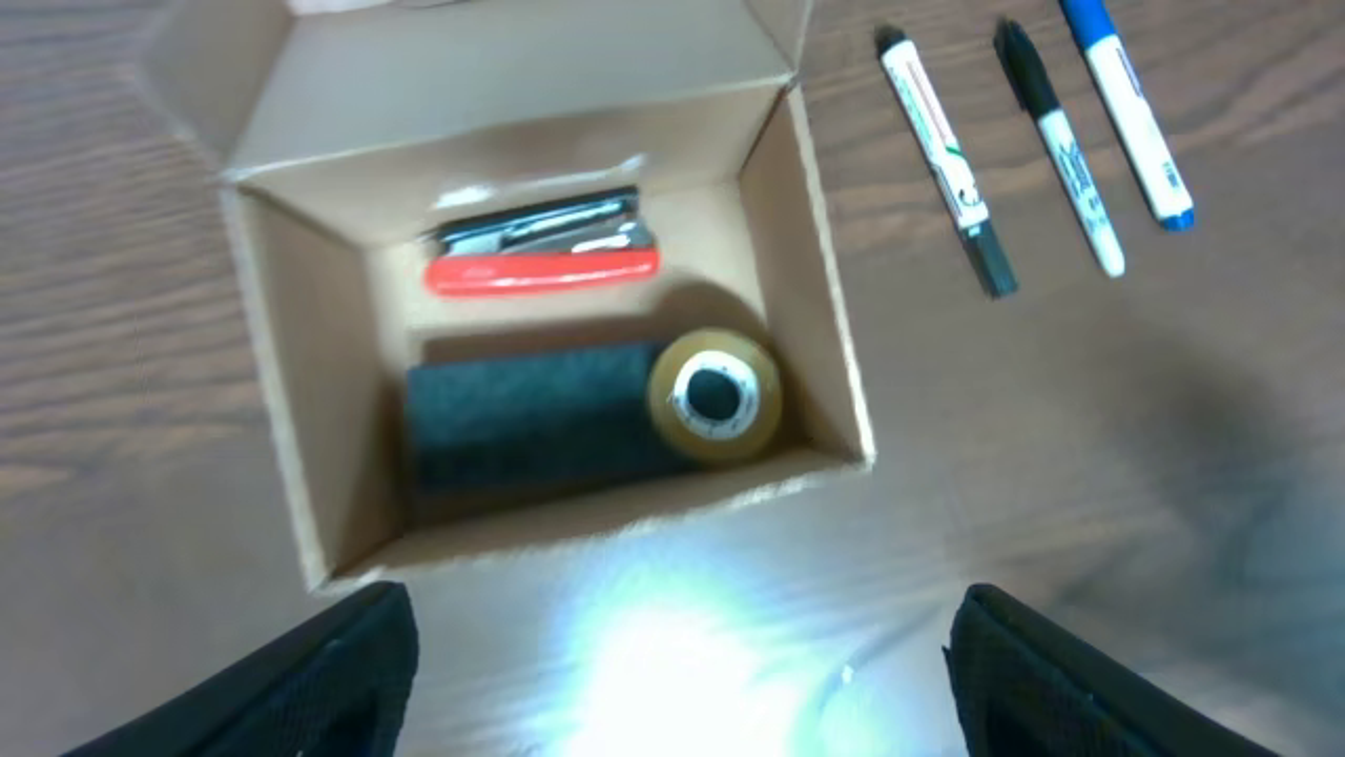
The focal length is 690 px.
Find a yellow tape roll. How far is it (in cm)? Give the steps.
Pixel: (717, 402)
Opposite edges: (648, 396), (780, 396)
Size in the image = 780 − 648 = 132 px
Real size ≈ 5.6 cm
Depth = focal length × real size / size in the image = 690 × 5.6 / 132 = 29.3 cm
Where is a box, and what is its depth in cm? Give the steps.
Pixel: (389, 118)
Opposite edges: (244, 298), (824, 211)
Size in the image = √((824 − 244)² + (298 − 211)²) = 586 px
Real size ≈ 19.1 cm
Depth = focal length × real size / size in the image = 690 × 19.1 / 586 = 22.5 cm
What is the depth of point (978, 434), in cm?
33.8
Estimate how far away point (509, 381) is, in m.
0.292
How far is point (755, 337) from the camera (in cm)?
32.9
